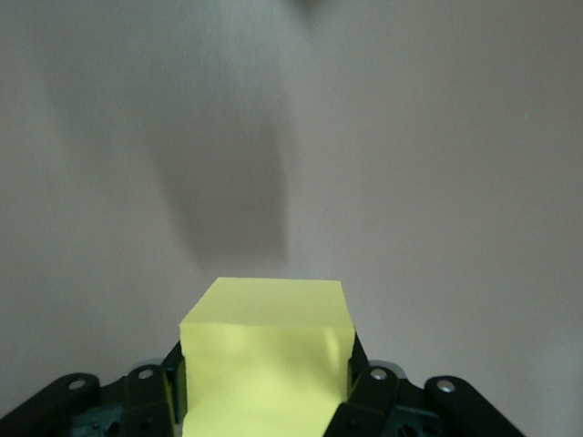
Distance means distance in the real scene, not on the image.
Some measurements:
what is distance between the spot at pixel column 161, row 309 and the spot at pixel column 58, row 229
around 9.0 centimeters
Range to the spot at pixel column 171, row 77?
around 23.1 centimeters
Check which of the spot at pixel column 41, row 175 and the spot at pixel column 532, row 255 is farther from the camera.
the spot at pixel column 532, row 255
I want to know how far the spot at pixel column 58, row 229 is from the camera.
around 24.0 centimeters
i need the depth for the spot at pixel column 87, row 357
around 26.1 centimeters
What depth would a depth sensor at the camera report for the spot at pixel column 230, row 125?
around 24.2 centimeters
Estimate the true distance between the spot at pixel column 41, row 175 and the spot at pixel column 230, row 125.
around 12.9 centimeters
